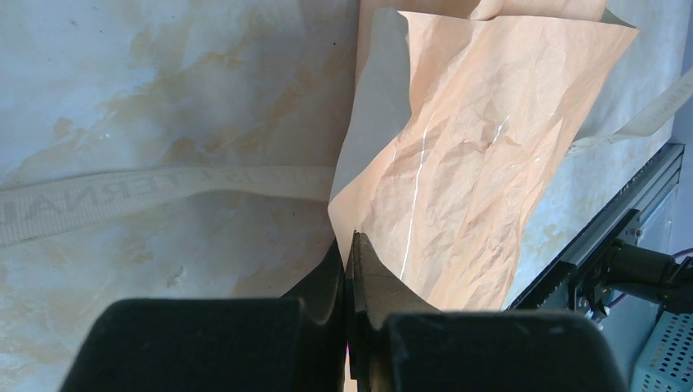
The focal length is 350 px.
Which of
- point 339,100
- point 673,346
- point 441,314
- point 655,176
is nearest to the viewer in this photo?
point 441,314

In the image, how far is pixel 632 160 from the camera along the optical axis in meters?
0.47

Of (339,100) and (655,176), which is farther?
(655,176)

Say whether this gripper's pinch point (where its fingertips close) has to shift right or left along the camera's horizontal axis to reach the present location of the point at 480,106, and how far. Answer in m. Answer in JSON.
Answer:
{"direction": "right", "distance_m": 0.073}

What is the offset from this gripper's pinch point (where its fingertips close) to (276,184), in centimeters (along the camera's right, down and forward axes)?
(-3.6, -2.5, 1.8)

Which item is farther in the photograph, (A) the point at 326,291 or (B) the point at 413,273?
(B) the point at 413,273

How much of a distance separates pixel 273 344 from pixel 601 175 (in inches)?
19.38

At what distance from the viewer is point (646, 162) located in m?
0.51

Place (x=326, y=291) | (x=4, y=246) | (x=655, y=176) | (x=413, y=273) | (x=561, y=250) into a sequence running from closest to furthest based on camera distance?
(x=326, y=291), (x=4, y=246), (x=413, y=273), (x=561, y=250), (x=655, y=176)

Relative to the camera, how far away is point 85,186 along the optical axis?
4.87 inches

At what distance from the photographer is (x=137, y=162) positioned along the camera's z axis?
13.2 centimetres

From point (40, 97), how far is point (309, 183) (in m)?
0.11

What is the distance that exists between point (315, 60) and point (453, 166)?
0.10 m

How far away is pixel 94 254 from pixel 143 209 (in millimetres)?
23

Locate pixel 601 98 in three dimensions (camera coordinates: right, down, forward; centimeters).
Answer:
(26.0, -10.2, 36.6)

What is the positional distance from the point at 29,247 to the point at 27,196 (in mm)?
18

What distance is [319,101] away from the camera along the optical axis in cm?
17.2

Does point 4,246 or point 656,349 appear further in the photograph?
point 656,349

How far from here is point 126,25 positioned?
121 mm

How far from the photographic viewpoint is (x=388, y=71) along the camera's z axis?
13.6cm

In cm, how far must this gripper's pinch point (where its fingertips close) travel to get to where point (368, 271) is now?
5.0

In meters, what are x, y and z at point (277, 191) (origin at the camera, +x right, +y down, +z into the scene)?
(-0.036, -0.002, 0.169)

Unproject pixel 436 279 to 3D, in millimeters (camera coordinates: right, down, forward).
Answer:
(57, 57, 240)

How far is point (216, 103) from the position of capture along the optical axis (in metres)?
0.14

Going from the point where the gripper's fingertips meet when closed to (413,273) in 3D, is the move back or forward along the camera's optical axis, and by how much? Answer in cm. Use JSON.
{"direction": "forward", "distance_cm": 6.9}

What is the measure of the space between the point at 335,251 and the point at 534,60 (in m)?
0.18

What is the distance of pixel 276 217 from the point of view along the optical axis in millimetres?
171
